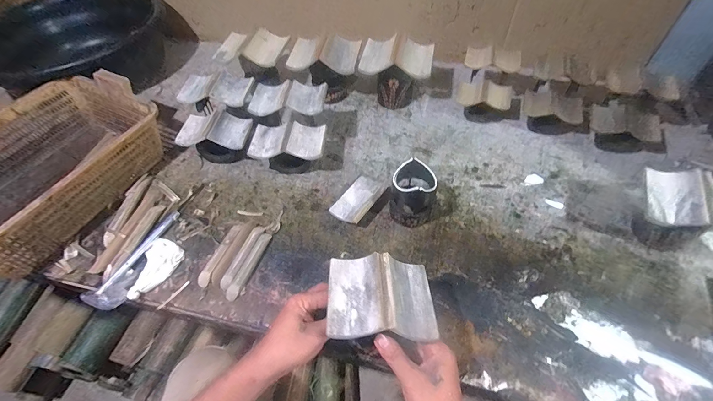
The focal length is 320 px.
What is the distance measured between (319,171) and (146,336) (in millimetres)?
573

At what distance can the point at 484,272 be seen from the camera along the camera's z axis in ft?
1.683

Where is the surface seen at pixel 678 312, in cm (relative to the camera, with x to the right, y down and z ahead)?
(46.0, 16.0, 46.4)

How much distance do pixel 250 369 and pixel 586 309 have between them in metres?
0.467

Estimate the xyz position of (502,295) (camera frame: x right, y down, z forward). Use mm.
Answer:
(220, 143, 490)

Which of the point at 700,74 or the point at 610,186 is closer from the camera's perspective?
the point at 610,186

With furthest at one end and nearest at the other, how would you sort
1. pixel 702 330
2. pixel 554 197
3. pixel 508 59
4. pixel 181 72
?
pixel 181 72, pixel 508 59, pixel 554 197, pixel 702 330

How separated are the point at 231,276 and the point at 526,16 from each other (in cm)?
82.1

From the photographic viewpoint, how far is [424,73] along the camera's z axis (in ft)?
2.150

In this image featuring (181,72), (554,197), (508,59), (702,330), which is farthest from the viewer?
(181,72)

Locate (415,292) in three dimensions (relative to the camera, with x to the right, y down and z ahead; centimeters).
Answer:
(7.2, 11.3, 39.8)

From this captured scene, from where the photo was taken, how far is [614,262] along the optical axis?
51.1 centimetres

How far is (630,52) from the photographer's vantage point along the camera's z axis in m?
0.735

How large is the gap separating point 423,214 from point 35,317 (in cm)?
95.0

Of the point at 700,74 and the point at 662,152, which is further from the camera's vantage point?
the point at 700,74

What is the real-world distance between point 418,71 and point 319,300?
1.608 feet

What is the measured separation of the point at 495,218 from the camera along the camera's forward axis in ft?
1.871

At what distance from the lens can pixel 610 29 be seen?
71.9 cm

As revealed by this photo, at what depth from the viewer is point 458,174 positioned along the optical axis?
2.069ft

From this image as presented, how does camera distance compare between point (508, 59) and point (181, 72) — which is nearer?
point (508, 59)

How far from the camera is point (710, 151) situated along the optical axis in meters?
0.623

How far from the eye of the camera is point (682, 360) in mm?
427

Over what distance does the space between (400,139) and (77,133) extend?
0.709 metres
